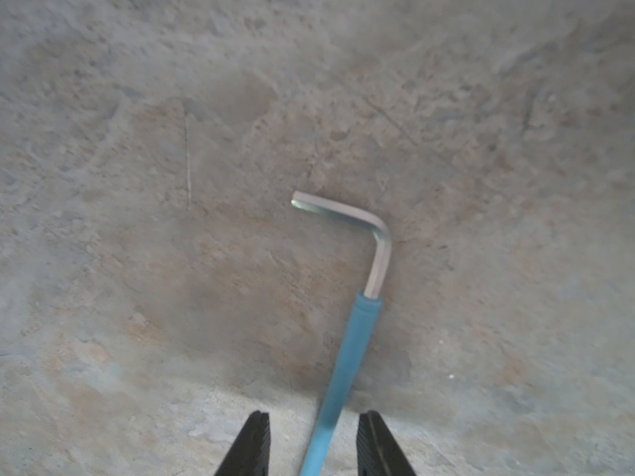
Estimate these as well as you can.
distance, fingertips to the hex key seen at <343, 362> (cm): 1.9
